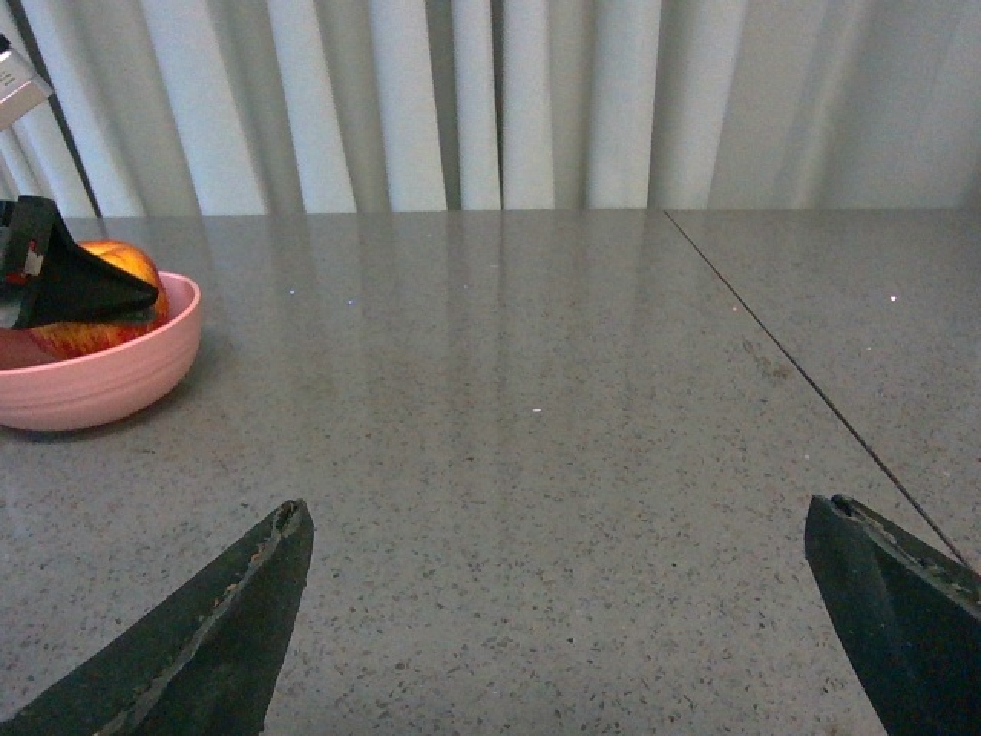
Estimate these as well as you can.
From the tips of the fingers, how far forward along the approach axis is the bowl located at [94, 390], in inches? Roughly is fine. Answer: 7 inches
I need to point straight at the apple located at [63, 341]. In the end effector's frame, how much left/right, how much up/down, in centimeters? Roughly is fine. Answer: left by 24 centimeters and down by 8 centimeters
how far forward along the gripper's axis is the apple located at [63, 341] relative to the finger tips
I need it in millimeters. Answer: 215 millimeters
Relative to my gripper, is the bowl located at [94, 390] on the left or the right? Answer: left
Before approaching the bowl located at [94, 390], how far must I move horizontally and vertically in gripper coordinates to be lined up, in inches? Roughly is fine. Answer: left by 8 inches and down by 3 inches
